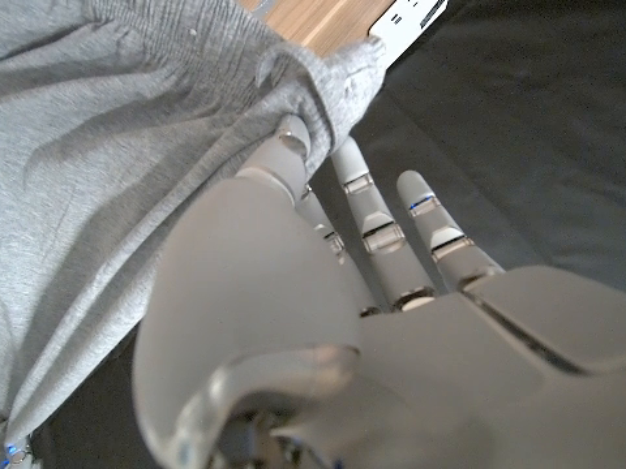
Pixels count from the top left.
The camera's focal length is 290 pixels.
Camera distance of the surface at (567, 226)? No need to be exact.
49 cm.
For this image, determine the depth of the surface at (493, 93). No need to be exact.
55 cm.
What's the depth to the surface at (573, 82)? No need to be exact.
52 cm.
